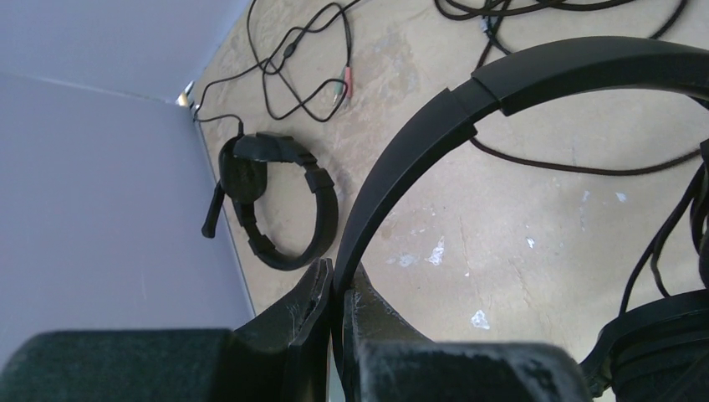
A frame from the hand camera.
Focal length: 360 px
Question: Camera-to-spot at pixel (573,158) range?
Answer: I'd estimate 27.4 cm.

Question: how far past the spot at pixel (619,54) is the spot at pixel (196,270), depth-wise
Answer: About 50.2 cm.

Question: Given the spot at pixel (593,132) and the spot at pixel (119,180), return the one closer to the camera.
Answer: The spot at pixel (593,132) is nearer.

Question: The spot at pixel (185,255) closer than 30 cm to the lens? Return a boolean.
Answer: False

